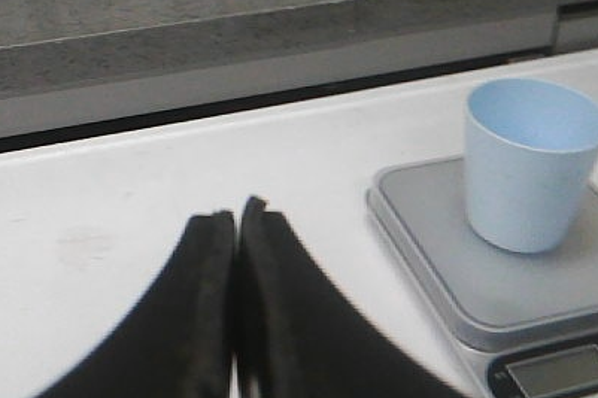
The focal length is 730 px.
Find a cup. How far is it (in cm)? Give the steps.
Position in the image: (534, 131)
Edges: (532, 253), (538, 81)
Span in the image = √((538 − 532)² + (253 − 81)²) = 172 px
Physical span ≈ 10.2 cm
Distance = focal length × physical span ÷ span in the image = 730 × 10.2 ÷ 172 = 43.3 cm
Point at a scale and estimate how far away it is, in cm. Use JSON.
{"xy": [580, 337], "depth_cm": 40.1}
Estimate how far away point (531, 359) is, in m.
0.389
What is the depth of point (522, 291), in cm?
41.2
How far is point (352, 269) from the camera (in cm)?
47.8
